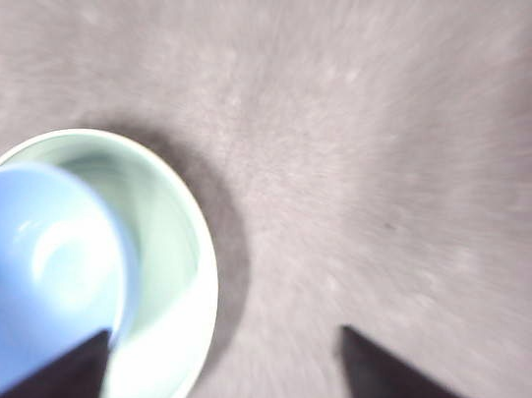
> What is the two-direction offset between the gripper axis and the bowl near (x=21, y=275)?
It's 0.136 m left and 0.061 m down.
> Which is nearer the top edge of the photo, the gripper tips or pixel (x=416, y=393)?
The gripper tips are closer to the top edge than pixel (x=416, y=393).
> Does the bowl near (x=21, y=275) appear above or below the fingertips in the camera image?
In the camera image, the bowl near (x=21, y=275) is above the fingertips.
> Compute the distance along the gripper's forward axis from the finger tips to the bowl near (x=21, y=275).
Looks like 0.163 m.
